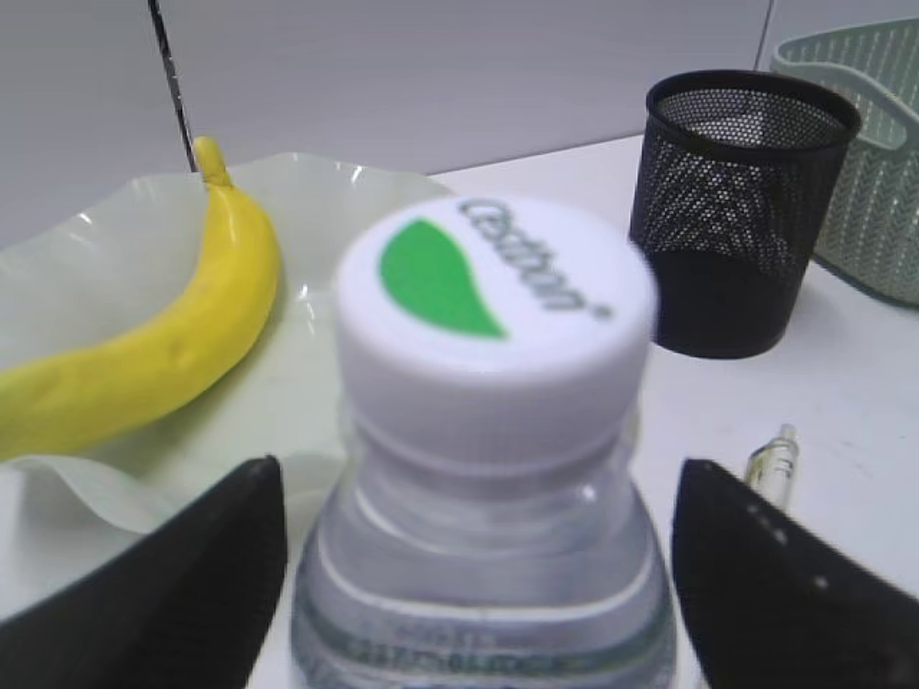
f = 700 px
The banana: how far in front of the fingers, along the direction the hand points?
around 9.7 cm
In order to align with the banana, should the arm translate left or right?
left
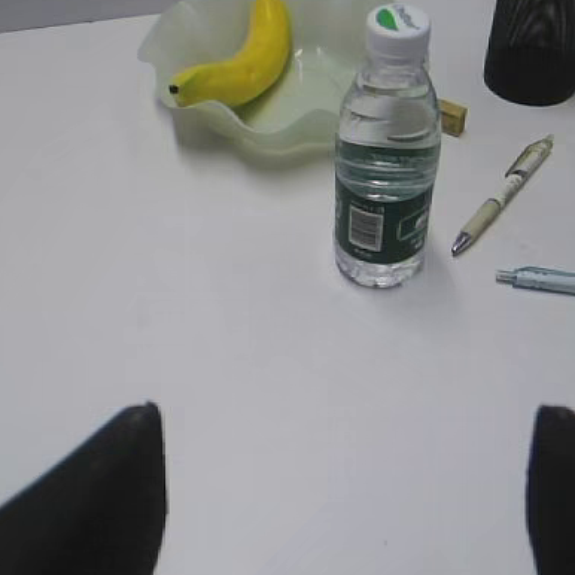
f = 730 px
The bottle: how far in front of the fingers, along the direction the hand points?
around 27.5 cm
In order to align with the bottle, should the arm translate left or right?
right
